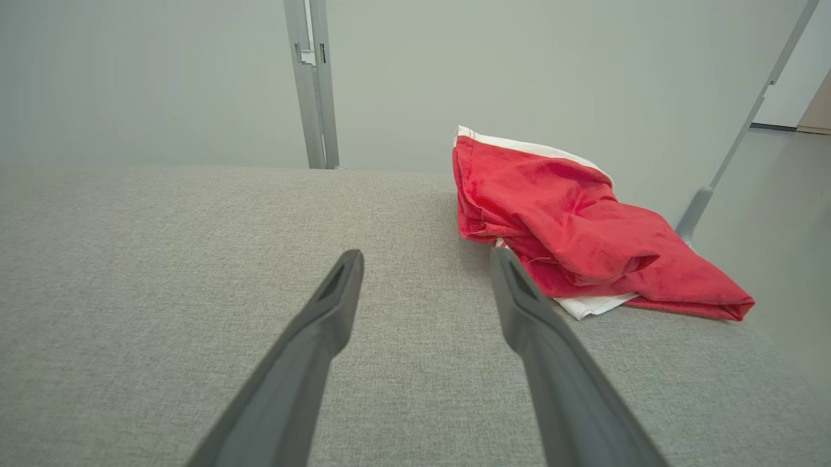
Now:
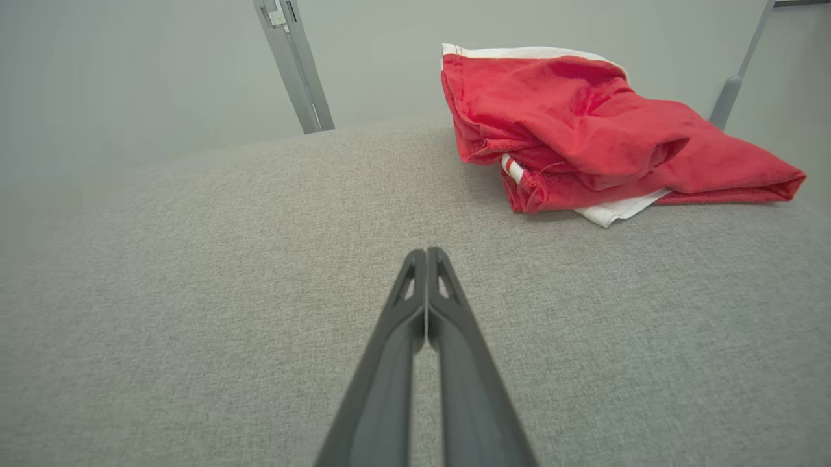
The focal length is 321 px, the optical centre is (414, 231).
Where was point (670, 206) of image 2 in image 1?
[636, 309]
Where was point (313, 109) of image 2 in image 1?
[322, 141]
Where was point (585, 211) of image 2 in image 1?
[563, 302]
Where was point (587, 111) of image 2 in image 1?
[574, 209]
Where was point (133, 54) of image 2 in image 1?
[161, 57]
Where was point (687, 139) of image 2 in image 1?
[657, 255]
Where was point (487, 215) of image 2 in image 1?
[474, 288]
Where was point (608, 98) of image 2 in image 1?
[594, 202]
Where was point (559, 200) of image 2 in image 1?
[541, 287]
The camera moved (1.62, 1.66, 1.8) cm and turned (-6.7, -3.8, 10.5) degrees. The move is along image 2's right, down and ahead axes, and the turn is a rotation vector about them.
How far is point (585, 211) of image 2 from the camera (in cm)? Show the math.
Same point in image 1: (563, 302)
Lens distortion: small
Without the rotation = (563, 302) rotated by (6.7, 3.8, -10.5) degrees = (595, 235)
Shift in y = 235 − 211 = 24 px
Pixels from centre = 235 − 231 = 4 px
Depth = (focal length × move down − pixels from centre × move ahead) ÷ shift = (321 × 1.66 − 4 × 1.8) ÷ 24 = (532.86 − 7.2) ÷ 24 = 525.66 ÷ 24 = 21.9 cm
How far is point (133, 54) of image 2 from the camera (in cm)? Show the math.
Same point in image 1: (161, 57)
Lens distortion: too large to triangulate
Depth ≈ 53.7 cm
